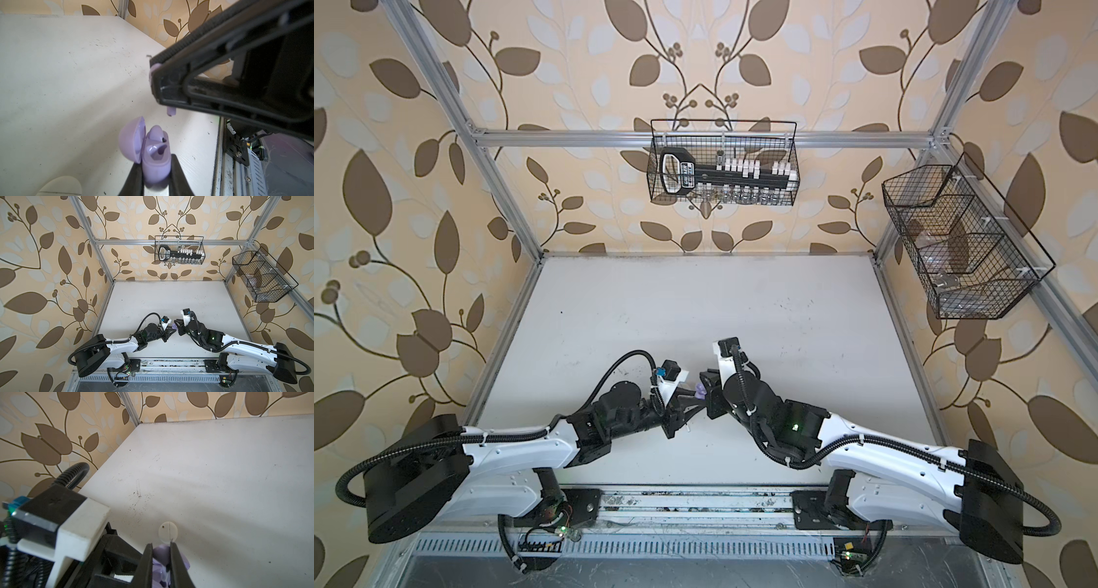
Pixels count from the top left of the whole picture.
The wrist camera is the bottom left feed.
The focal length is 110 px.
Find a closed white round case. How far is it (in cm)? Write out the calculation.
Location: (168, 532)
Edges: (158, 533), (178, 533)
Size in the image = 178 - 158 = 20 px
True size ≈ 4.9 cm
Distance from the camera = focal length · true size / size in the image = 110 · 4.9 / 20 = 26.9 cm
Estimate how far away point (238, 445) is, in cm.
37.1
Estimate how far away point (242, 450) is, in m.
0.36
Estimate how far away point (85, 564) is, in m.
0.12
